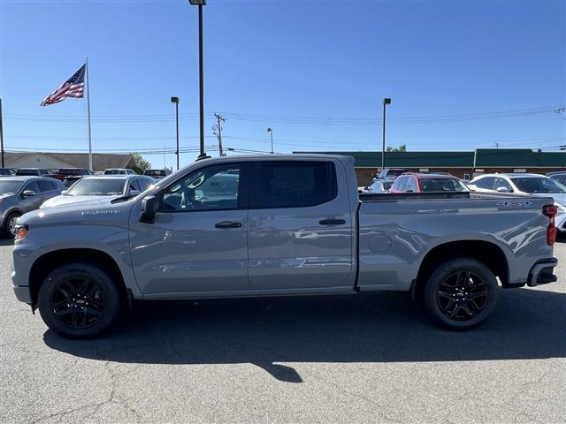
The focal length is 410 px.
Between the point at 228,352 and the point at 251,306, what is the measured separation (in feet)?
4.57

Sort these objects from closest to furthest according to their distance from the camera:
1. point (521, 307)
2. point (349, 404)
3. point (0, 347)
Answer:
point (349, 404) → point (0, 347) → point (521, 307)

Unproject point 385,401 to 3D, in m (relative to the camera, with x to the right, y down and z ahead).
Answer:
(0.78, 1.45, 3.11)

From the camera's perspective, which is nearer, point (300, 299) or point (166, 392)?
point (166, 392)

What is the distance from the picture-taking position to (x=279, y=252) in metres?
4.21

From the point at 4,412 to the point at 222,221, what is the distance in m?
2.30

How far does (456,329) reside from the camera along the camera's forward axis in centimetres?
445

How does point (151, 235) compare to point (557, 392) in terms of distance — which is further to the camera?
point (151, 235)

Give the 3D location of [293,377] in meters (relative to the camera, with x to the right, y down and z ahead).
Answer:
(0.09, 1.42, 3.47)

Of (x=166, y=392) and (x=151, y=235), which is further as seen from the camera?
(x=151, y=235)

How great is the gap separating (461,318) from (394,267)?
99 cm

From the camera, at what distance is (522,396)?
318 cm

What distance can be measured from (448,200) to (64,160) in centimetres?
8024

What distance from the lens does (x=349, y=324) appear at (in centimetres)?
470

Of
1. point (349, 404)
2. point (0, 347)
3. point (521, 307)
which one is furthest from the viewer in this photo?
point (521, 307)

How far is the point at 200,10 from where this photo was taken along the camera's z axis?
36.1 ft

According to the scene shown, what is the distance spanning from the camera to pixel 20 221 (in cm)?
417

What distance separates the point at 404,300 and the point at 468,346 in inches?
61.6

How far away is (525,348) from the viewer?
159 inches

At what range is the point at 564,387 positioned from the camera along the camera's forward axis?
3.31 meters

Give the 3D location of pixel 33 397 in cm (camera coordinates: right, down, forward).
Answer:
(-195, 145, 318)

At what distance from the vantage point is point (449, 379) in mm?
3428

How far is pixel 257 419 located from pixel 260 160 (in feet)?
8.30
